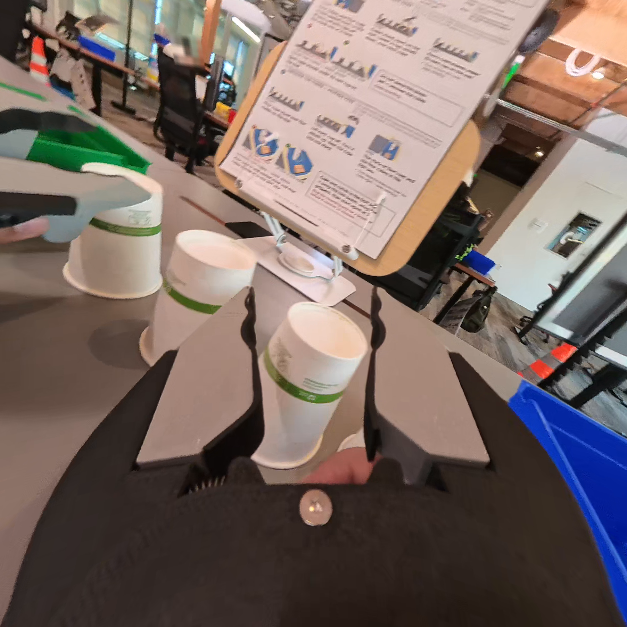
Which of the point at (x=308, y=124) and the point at (x=316, y=381) is the camera farther from? Use a full sentence.
When the point at (x=308, y=124) and the point at (x=316, y=381) are compared by camera distance, the farther is the point at (x=308, y=124).

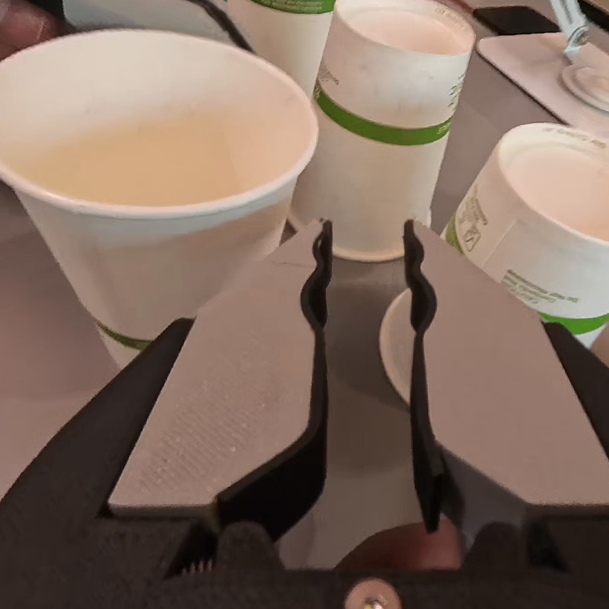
Which of the point at (x=182, y=212) and the point at (x=588, y=180) is the camera farther from? Use a full sentence.
When the point at (x=182, y=212) and the point at (x=588, y=180) are compared by camera distance, the farther is the point at (x=588, y=180).

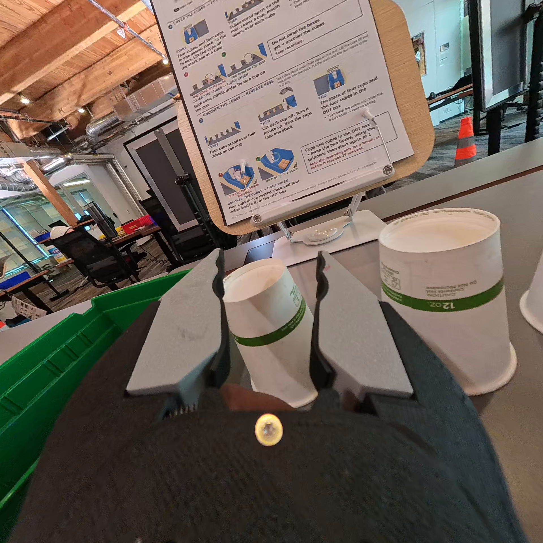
Which of the point at (x=405, y=89) and the point at (x=60, y=312) is the camera farther from? Use a full sentence.
When the point at (x=405, y=89) and the point at (x=60, y=312) are compared by camera distance, the farther is the point at (x=60, y=312).

